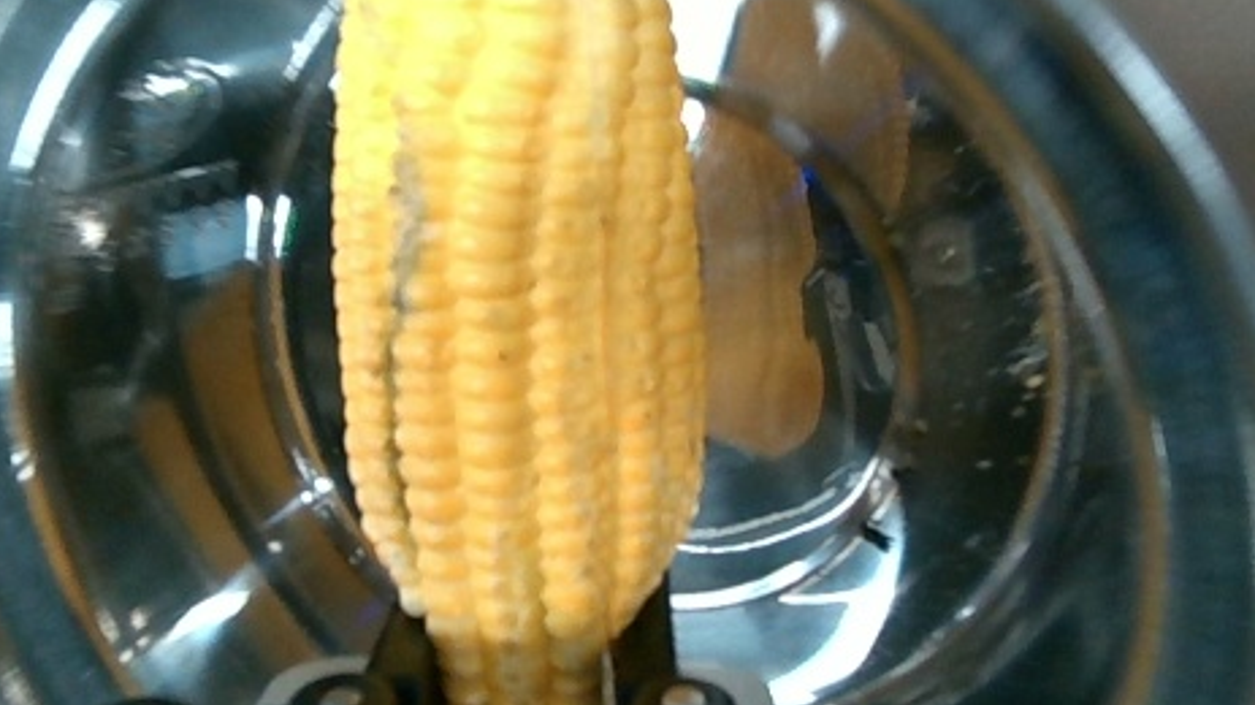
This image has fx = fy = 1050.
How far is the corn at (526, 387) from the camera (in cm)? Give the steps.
True size ≈ 4.8 cm
Edges: (344, 402), (706, 374)
Apparent size = sqrt((706 - 344)^2 + (402 - 374)^2) = 363 px
Distance from the camera = focal length * true size / apparent size = 1050 * 4.8 / 363 = 13.9 cm
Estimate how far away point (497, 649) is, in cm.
13.3
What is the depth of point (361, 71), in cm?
12.8
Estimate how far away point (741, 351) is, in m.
0.23
